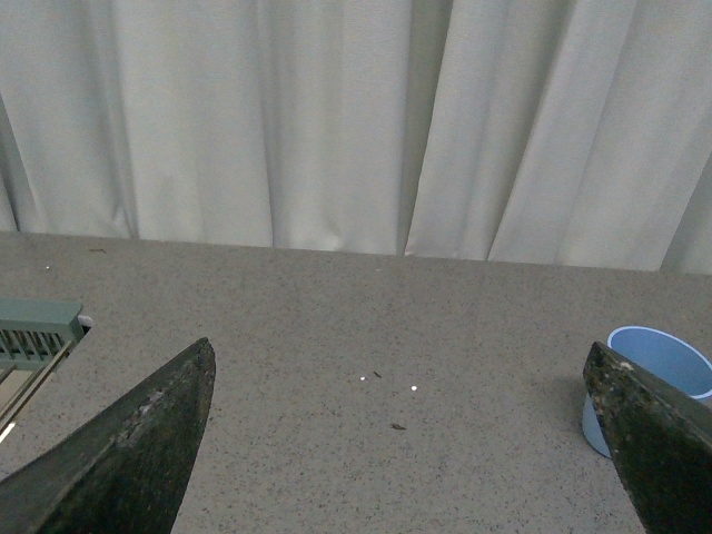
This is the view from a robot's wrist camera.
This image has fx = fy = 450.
What do the fingertips have to move, sideways, up/down and forward/back, to reach the cup (inches)? Answer: Right by 10.2 in; down by 7.3 in; forward by 8.6 in
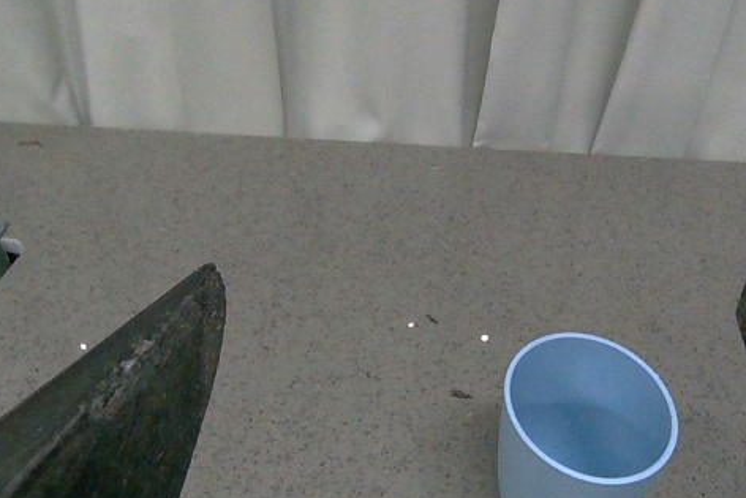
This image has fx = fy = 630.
What do the fingertips have to move, sideways, up/down and forward/back, to reach the cup (inches)? Answer: Right by 3.2 in; down by 8.6 in; forward by 5.8 in
